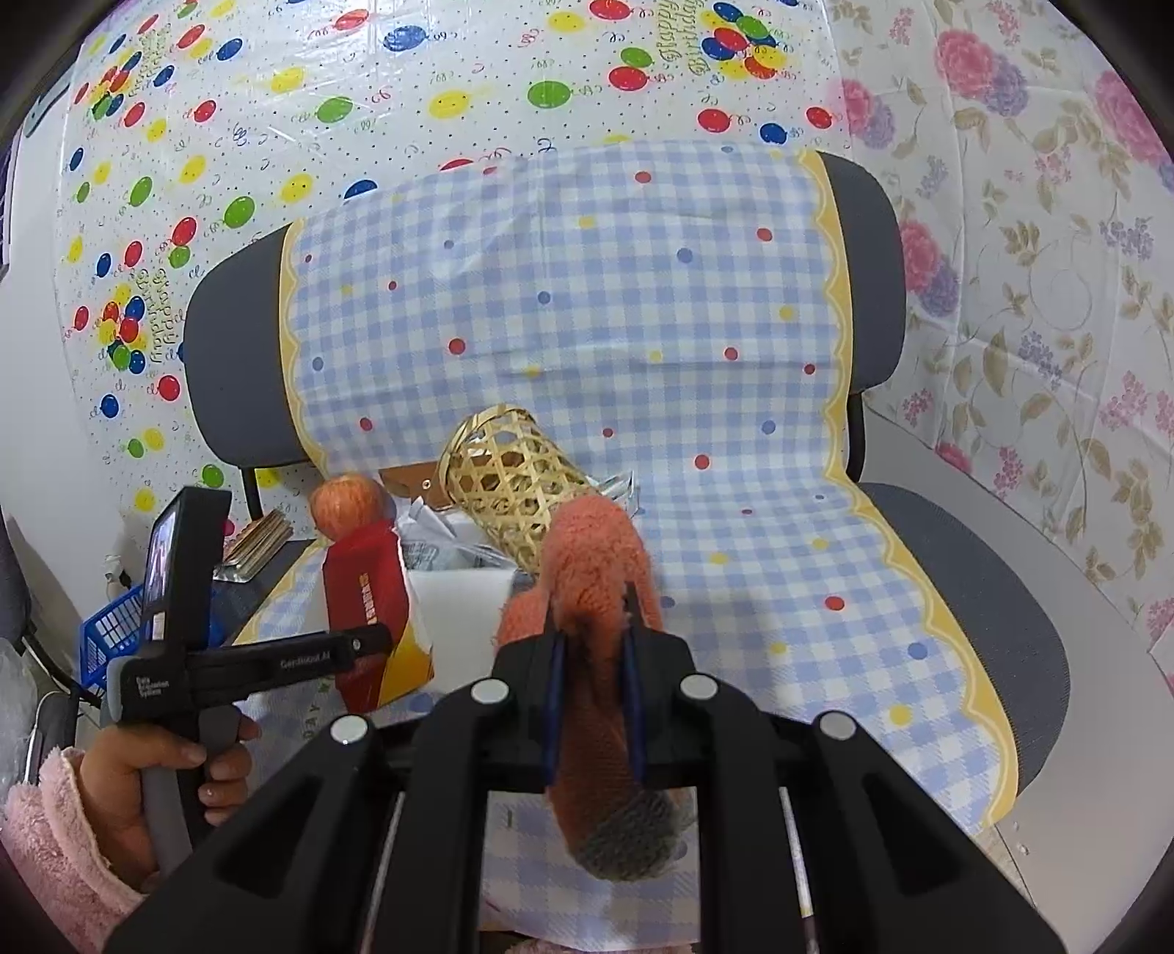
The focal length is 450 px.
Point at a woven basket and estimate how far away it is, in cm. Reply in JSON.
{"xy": [503, 472], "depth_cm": 29.5}
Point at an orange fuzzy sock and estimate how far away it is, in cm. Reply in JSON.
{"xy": [621, 829], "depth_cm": 8.4}
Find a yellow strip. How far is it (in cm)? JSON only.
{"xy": [837, 293], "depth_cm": 35.4}
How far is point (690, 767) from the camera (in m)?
0.06
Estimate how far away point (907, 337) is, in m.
0.52
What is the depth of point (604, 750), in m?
0.09
